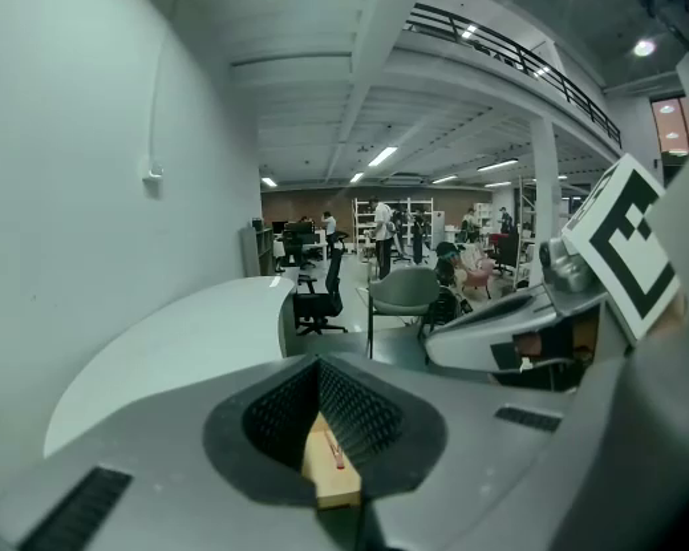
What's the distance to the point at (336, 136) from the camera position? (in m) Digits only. 3.067
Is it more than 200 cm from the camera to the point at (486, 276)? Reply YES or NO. YES.
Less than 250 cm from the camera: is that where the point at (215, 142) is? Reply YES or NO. YES.
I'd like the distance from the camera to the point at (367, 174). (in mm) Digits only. 4457
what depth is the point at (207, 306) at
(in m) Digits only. 0.713
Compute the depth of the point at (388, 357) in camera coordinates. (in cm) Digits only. 159.8
